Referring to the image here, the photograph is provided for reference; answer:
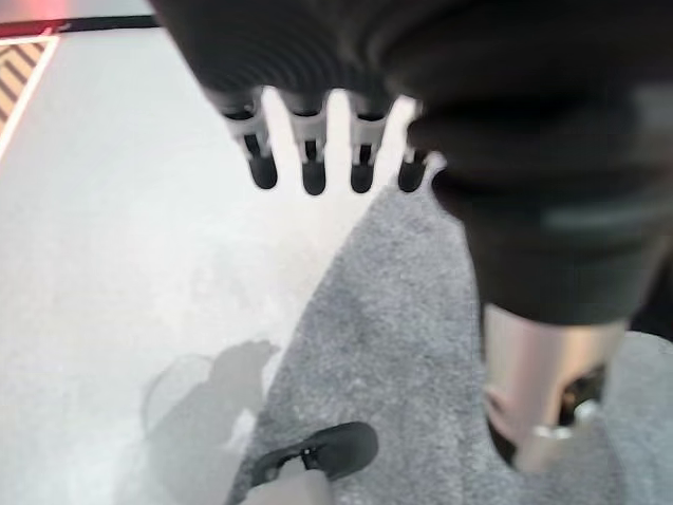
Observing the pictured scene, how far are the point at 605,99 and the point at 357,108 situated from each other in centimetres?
8.7

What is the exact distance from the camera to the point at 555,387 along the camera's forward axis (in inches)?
1.81

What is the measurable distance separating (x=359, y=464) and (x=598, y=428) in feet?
1.448

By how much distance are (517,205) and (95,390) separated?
674mm

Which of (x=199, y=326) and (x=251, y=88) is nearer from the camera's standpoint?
(x=251, y=88)

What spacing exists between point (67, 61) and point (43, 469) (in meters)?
0.908

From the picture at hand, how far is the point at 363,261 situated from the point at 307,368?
0.781 feet

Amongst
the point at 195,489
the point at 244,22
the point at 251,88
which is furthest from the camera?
the point at 195,489

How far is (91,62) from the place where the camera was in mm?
859

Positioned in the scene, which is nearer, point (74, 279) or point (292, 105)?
point (292, 105)

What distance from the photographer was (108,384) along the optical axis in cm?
53.3

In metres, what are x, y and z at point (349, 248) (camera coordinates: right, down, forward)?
(0.025, -0.008, 0.685)

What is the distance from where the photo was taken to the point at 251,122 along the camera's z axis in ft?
0.409

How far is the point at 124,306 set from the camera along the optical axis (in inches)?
23.19

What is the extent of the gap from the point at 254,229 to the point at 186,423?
0.366m

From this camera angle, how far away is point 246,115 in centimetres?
11.6

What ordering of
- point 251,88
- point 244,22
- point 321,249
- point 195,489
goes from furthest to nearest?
point 321,249, point 195,489, point 251,88, point 244,22

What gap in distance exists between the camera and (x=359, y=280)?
65.6 centimetres

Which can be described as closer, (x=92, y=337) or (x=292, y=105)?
(x=292, y=105)

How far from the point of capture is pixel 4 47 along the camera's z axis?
2.767 ft

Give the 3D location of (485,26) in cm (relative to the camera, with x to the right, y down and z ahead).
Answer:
(1.9, -2.8, 4.3)

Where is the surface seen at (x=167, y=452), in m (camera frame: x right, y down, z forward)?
(-0.260, 0.308, 0.499)

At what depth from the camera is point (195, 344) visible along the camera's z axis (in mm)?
572
